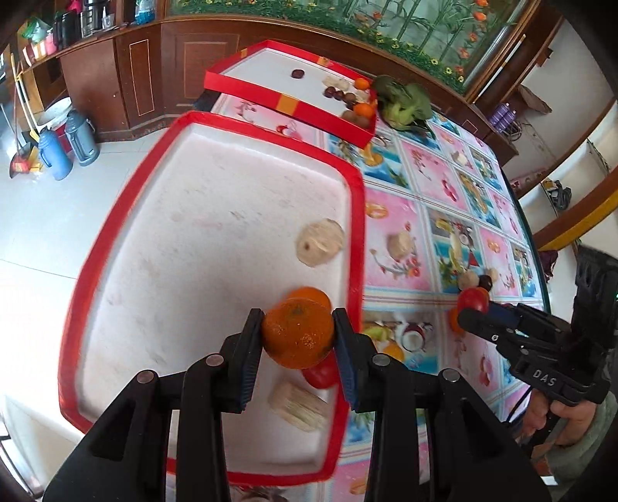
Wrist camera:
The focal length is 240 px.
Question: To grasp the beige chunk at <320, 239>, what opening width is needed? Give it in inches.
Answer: About 1.7 in.

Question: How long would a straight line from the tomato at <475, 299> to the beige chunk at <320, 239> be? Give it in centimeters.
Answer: I'd say 14.3 cm.

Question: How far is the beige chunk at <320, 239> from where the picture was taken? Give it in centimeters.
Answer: 19.0 cm, roughly.

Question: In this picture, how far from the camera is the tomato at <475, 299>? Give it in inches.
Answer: That's 6.1 in.

